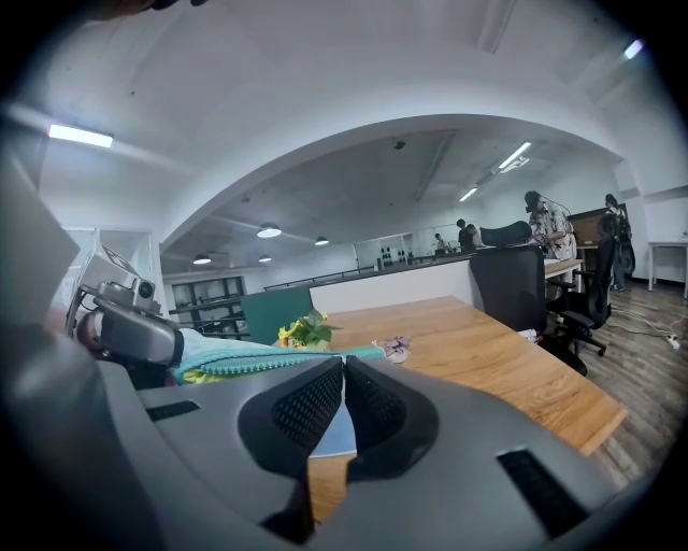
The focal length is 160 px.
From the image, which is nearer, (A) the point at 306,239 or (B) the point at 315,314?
(B) the point at 315,314

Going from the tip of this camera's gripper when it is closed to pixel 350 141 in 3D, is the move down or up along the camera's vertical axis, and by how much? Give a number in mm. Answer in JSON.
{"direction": "up", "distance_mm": 1251}

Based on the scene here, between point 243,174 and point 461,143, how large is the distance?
401.5 centimetres

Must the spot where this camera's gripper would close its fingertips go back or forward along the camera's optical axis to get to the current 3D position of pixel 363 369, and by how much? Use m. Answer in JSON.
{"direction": "back", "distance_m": 0.018}

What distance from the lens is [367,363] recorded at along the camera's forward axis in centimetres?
9.4

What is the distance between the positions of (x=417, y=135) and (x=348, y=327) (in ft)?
11.342

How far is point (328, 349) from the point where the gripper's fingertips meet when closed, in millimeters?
515

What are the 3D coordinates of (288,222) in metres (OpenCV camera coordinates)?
(-1.574, -1.529, 4.272)

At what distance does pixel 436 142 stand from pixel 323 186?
102.09 inches

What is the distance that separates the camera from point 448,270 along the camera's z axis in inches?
36.29

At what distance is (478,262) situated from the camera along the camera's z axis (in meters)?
0.843

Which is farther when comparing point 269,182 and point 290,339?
point 269,182

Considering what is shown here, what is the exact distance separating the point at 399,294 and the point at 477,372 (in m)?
0.725

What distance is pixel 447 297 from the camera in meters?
0.902

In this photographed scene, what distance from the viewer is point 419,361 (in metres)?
0.415

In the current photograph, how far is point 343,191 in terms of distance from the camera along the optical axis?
145.59 inches

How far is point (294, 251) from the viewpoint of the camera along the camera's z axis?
499.2 centimetres

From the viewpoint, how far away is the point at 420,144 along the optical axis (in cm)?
251.4

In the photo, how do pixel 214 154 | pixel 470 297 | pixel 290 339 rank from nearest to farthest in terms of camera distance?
1. pixel 290 339
2. pixel 470 297
3. pixel 214 154

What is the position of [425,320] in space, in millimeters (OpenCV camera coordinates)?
(361, 194, 678)

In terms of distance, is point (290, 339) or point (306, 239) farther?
point (306, 239)

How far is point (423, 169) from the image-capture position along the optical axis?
3.346 metres

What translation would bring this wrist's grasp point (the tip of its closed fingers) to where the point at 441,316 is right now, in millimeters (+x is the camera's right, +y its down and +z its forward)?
(445, 129, 561)

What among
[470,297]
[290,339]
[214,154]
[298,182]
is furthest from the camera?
[298,182]

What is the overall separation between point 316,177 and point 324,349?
3.382 metres

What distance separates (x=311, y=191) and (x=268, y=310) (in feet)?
10.019

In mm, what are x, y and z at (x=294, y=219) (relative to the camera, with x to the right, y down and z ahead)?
(-1433, -1630, 4307)
